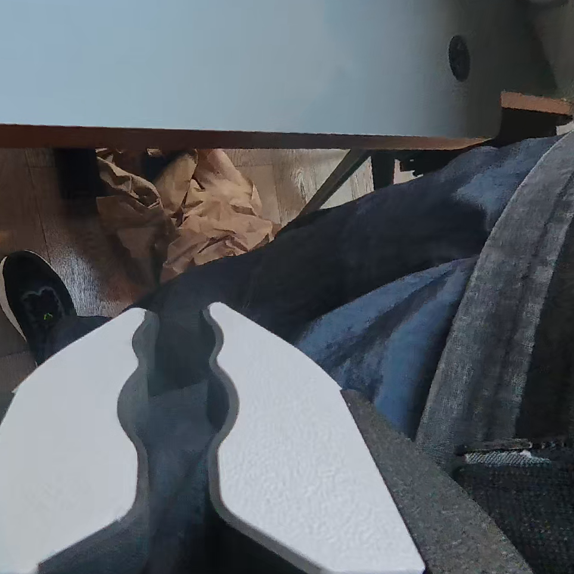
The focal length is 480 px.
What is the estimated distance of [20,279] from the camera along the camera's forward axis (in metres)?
0.780

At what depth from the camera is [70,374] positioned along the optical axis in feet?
0.296

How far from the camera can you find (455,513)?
7.5cm

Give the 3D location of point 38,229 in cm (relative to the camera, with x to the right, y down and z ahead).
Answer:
(-48.4, -10.7, 86.4)

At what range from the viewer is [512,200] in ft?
0.935

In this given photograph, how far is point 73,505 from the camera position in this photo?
6.3 centimetres

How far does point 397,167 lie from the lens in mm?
1525

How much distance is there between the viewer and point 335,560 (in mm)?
63

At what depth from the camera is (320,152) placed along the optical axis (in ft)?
4.934

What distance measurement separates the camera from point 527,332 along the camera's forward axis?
21.9 cm
